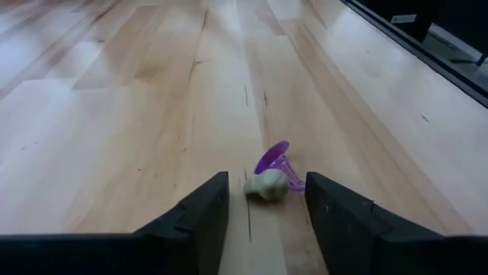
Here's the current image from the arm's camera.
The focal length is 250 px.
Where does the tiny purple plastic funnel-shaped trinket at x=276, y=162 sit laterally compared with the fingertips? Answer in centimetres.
Right 0.3 centimetres
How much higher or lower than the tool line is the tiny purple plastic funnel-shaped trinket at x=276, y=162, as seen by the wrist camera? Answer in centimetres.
Up 0.8 centimetres
